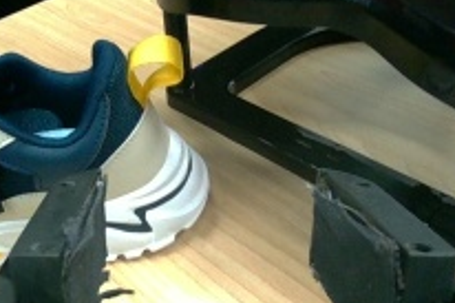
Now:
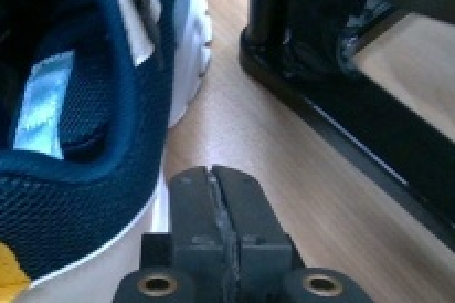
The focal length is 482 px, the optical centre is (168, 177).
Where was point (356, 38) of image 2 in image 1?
[234, 83]
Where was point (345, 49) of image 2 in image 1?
[227, 87]
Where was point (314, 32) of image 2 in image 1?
[209, 81]
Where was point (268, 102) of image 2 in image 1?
[186, 120]
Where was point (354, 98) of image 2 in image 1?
[233, 108]
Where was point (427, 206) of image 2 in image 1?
[277, 151]
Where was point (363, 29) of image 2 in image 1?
[238, 79]
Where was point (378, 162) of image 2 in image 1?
[248, 134]
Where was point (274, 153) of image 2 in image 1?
[190, 143]
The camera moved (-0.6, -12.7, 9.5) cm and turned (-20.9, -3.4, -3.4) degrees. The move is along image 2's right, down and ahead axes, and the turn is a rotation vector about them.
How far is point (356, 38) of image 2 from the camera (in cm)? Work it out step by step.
Same point in image 1: (234, 83)
Lens distortion: small
With the camera's turn undone = (234, 83) rotated by (20.9, 3.4, 3.4) degrees = (289, -120)
Parallax in y = -120 - 38 = -158 px
Pixels from centre = -120 - 177 = -297 px
Depth = (focal length * move down - pixels from centre * move ahead) / parallax = (482 * (-12.7) - (-297) * 9.5) / (-158) = (-6121.4 - (-2821.5)) / (-158) = -3299.9 / (-158) = 20.9 cm
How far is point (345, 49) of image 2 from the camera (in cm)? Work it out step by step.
Same point in image 1: (227, 87)
Lens distortion: small
With the camera's turn undone = (227, 87) rotated by (20.9, 3.4, 3.4) degrees = (280, -115)
Parallax in y = -115 - 49 = -164 px
Pixels from centre = -115 - 177 = -292 px
Depth = (focal length * move down - pixels from centre * move ahead) / parallax = (482 * (-12.7) - (-292) * 9.5) / (-164) = (-6121.4 - (-2774)) / (-164) = -3347.4 / (-164) = 20.4 cm
